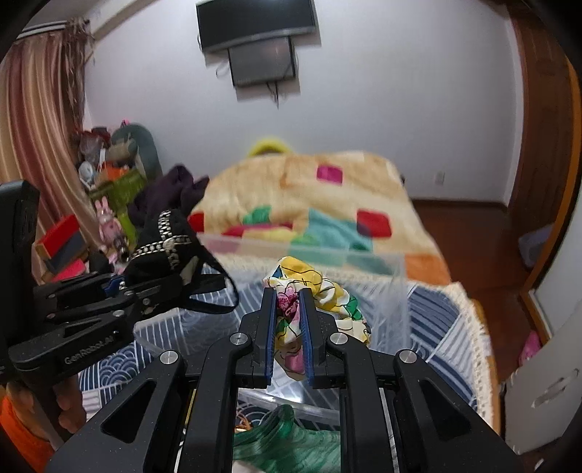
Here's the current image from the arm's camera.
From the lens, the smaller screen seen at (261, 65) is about 102.7cm away.
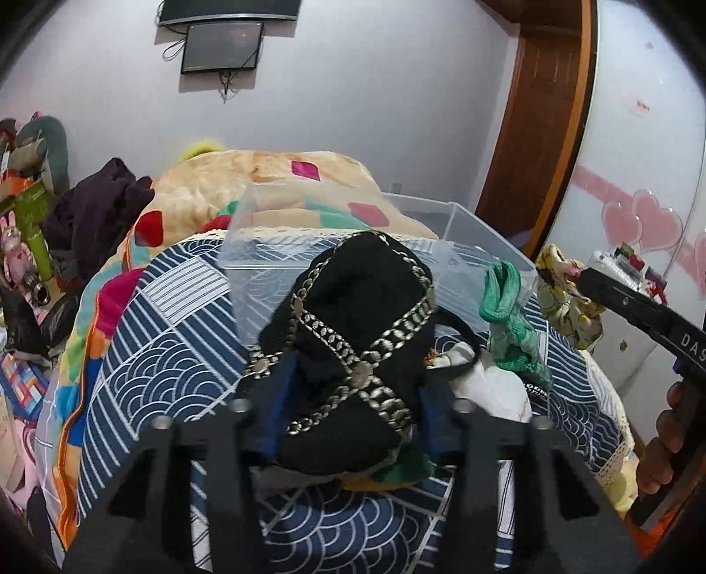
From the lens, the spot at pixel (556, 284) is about 14.8cm away.
